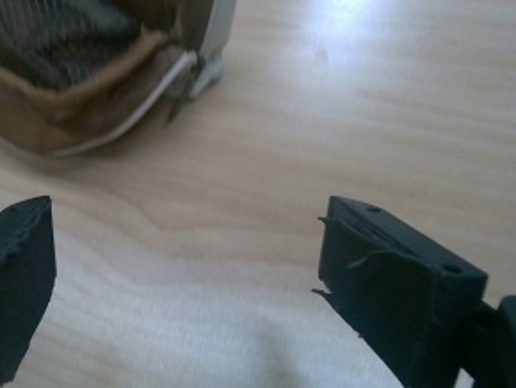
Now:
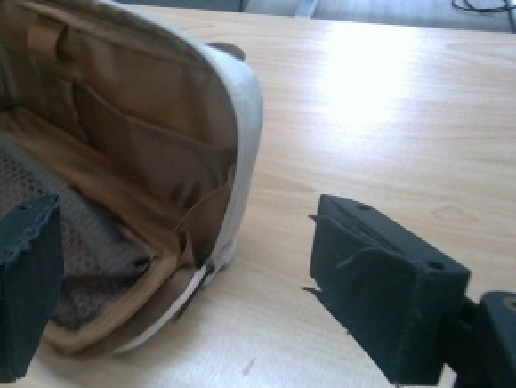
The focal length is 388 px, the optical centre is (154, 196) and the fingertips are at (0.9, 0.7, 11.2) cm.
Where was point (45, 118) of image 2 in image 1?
out of view
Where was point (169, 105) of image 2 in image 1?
out of view
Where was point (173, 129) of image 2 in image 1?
out of view
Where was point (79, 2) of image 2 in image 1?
out of view
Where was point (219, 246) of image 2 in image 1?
[208, 45]
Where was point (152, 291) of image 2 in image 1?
[142, 56]
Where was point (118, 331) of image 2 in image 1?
[110, 94]
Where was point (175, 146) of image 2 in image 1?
out of view
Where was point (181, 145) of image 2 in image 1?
out of view
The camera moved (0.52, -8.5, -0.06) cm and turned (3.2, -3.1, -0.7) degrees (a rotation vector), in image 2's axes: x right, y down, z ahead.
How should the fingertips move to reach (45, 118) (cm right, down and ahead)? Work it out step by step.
Same point in image 1: out of view, so can't triangulate
Depth ≈ 27.5 cm
Right of the camera = (x - centre x) · depth / focal length = (45 - 154) · 27.5 / 388 = -7.7 cm
Down from the camera = (y - centre y) · depth / focal length = (118 - 196) · 27.5 / 388 = -5.5 cm
From the fingertips = (right, down, depth) - fingertips = (-7.7, -5.5, 27.5) - (0.9, 0.7, 11.2) = (-8.6, -6.2, 16.3) cm
Is that point where the fingertips would close? no
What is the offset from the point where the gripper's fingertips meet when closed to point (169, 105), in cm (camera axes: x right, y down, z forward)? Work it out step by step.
Same point in image 1: out of view, so can't triangulate
Depth ≈ 19.3 cm
Right of the camera = (x - centre x) · depth / focal length = (169 - 154) · 19.3 / 388 = 0.7 cm
Down from the camera = (y - centre y) · depth / focal length = (105 - 196) · 19.3 / 388 = -4.5 cm
From the fingertips = (right, down, depth) - fingertips = (0.7, -4.5, 19.3) - (0.9, 0.7, 11.2) = (-0.2, -5.2, 8.1) cm
Is that point where the fingertips would close? no
